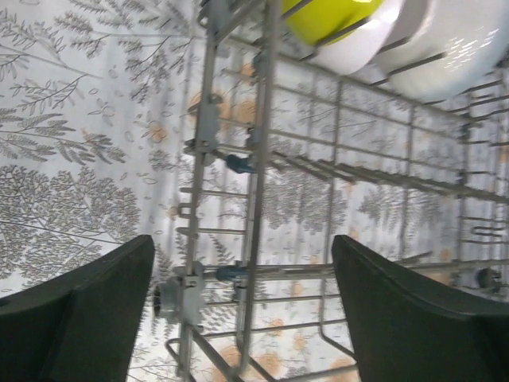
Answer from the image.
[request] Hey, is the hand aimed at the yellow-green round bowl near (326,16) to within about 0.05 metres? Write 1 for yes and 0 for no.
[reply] 0
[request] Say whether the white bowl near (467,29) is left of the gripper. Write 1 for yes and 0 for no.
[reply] 0
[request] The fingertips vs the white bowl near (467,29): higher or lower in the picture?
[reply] lower
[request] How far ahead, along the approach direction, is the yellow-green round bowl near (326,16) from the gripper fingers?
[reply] 16.7 centimetres
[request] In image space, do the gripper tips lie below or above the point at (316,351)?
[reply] above
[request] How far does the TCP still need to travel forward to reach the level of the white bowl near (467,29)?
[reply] 18.1 centimetres
